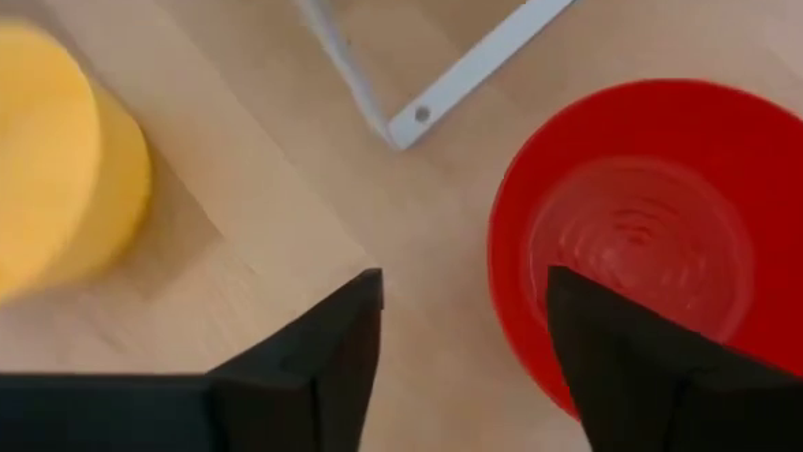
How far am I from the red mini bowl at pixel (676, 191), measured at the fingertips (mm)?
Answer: About 119mm.
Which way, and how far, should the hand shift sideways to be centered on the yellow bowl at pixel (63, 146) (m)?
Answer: My estimate is 0.183m left.
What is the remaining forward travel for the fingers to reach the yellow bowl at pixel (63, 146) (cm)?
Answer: 11.3cm.
